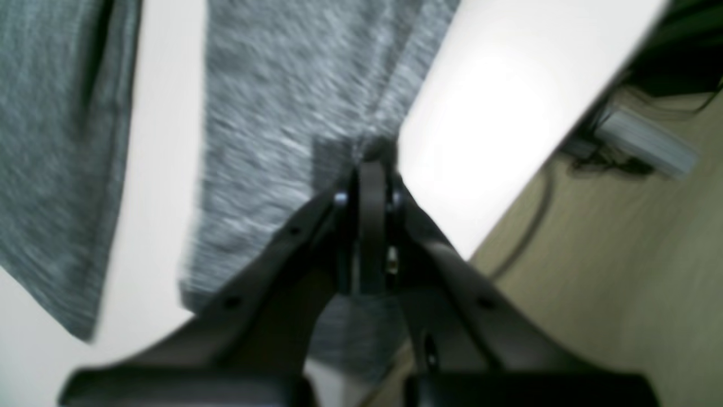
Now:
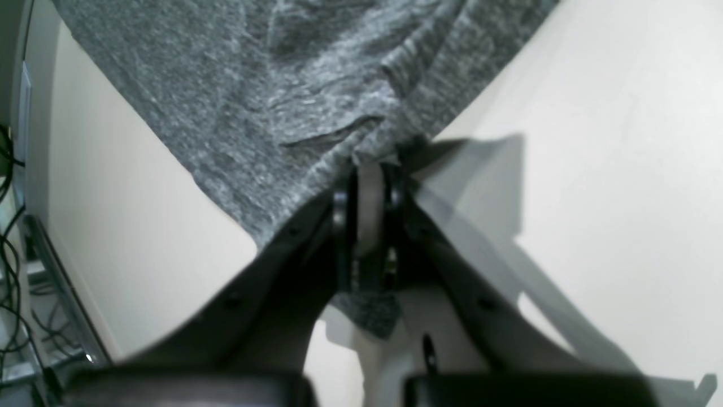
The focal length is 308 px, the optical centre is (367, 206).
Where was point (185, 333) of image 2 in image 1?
on the gripper
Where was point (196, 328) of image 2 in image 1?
on the gripper
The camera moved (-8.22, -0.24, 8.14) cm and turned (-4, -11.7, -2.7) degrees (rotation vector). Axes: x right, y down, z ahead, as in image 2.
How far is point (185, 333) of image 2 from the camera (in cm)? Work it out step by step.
Same point in image 1: it moves with the camera, so can't triangulate
Depth by eye ≈ 5.6 cm
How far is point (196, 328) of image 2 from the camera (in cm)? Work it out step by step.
Same point in image 1: it moves with the camera, so can't triangulate
Depth by eye ≈ 5.7 cm
